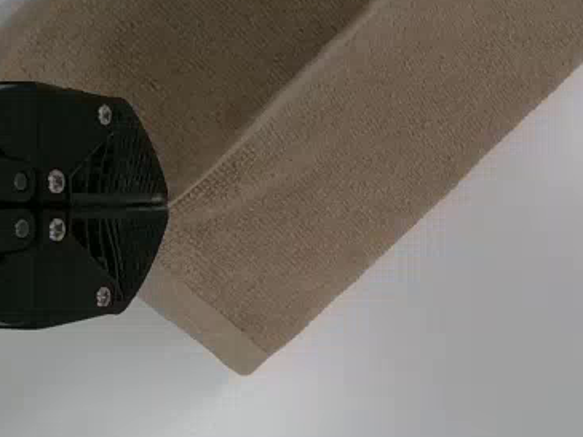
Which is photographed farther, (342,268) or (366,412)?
(366,412)

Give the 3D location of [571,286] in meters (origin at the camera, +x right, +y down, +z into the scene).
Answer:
(0.176, 0.043, 0.379)

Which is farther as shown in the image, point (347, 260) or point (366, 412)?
point (366, 412)

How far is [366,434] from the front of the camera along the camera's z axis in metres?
0.375

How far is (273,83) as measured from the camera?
0.282m

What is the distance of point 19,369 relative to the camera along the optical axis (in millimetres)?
308

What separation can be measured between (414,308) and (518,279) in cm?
6.9

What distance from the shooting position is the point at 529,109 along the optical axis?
315mm

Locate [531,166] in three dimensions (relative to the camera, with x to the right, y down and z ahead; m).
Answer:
(0.135, -0.029, 0.341)

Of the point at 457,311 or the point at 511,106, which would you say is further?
the point at 457,311

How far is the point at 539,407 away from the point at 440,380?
8.7 centimetres

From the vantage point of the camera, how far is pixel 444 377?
37.6cm

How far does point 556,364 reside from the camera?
39.8 cm

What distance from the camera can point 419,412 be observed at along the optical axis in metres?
0.381

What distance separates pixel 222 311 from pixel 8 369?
10.1 cm

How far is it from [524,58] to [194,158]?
0.165 metres

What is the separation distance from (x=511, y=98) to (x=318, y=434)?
0.713 feet

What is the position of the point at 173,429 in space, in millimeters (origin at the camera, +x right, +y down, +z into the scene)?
(-60, 110, 340)

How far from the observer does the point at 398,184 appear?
0.988ft

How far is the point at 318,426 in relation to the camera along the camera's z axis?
36.4cm

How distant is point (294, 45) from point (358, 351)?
17.3cm
